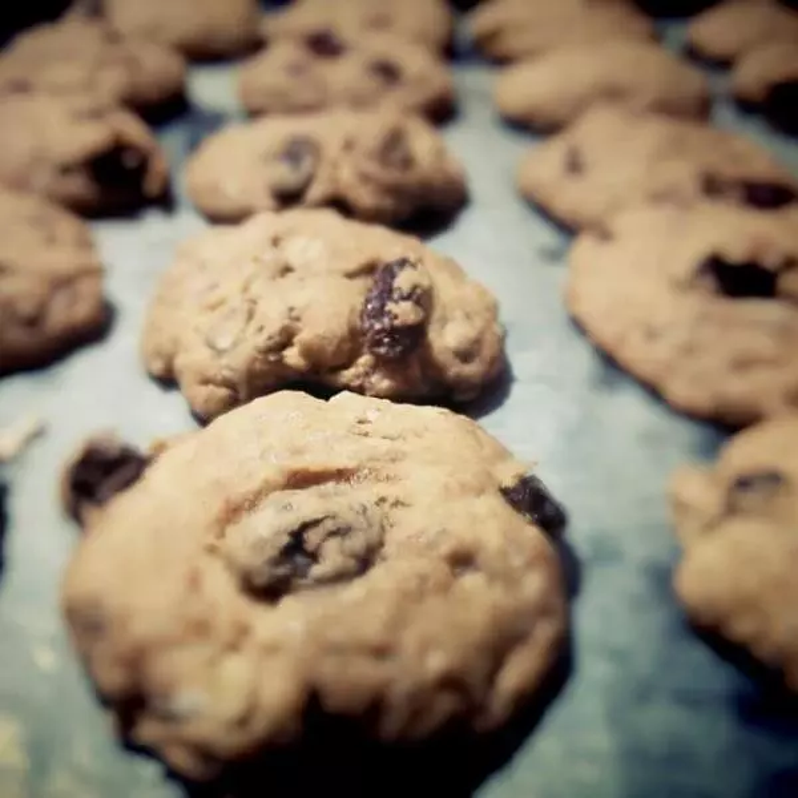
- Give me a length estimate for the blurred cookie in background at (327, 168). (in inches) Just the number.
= 2.0
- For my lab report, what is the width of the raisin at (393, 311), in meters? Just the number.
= 0.010
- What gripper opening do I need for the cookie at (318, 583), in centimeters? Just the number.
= 6.5
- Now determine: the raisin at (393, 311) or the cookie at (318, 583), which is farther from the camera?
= raisin
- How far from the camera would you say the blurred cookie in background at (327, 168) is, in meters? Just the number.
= 0.255
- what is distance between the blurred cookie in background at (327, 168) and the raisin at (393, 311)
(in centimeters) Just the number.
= 4.9
